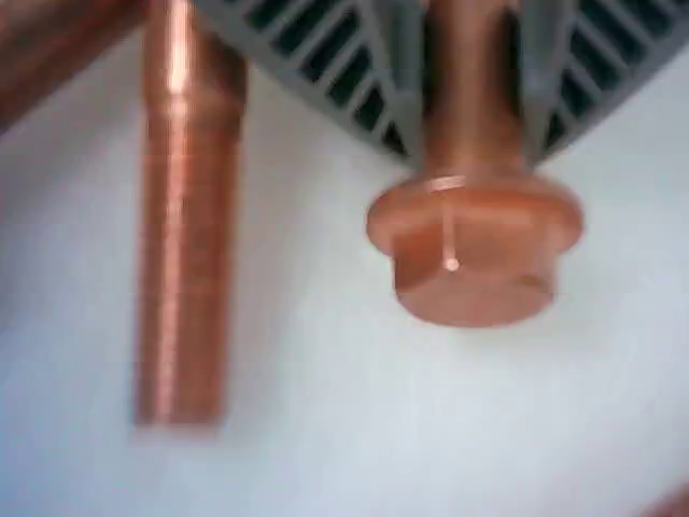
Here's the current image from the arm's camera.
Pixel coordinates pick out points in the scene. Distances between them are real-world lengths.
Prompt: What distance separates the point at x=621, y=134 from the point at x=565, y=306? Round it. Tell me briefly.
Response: roughly 5 centimetres

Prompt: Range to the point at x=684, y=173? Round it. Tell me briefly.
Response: Close to 13 centimetres.

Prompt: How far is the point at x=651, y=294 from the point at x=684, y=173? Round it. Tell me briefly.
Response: I'd say 3 centimetres.

